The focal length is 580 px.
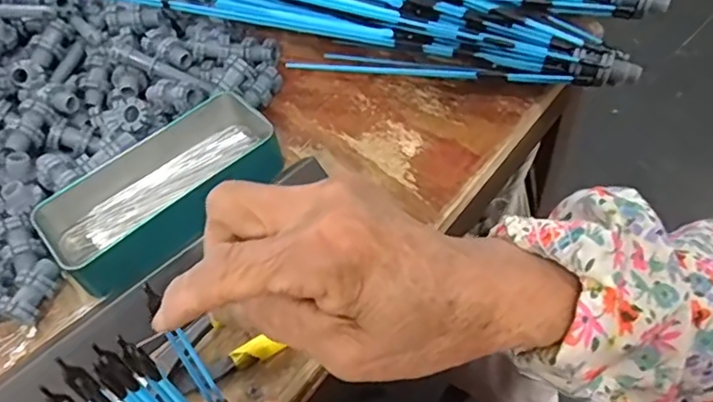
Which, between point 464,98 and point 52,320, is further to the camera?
point 464,98

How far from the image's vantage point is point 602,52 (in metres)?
0.378

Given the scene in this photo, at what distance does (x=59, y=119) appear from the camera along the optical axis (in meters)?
0.421

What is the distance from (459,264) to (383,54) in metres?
0.265

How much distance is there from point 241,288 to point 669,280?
17.3 centimetres

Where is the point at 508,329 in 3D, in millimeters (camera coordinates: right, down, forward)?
(57, 48, 213)

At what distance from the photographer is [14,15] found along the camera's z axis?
45.0cm

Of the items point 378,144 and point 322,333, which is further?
point 378,144

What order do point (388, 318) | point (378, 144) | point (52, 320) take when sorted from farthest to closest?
point (378, 144), point (52, 320), point (388, 318)

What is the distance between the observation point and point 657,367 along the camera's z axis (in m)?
0.242

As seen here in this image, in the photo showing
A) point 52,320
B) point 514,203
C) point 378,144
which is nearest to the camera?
point 52,320

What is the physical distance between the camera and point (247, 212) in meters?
0.212

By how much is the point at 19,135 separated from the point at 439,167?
28.8 cm

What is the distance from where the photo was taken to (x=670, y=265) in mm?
241

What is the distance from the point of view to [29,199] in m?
0.382

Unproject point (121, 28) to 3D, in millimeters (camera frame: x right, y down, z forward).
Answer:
(-183, -135, 454)

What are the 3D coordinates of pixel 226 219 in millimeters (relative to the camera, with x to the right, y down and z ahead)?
(-48, 7, 215)

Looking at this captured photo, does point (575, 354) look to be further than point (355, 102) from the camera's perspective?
No

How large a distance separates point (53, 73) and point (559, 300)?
406mm

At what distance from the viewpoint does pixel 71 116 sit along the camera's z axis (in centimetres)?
43.2

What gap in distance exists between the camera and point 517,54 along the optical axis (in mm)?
391

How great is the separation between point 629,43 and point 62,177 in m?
1.569

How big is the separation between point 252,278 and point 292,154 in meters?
0.238
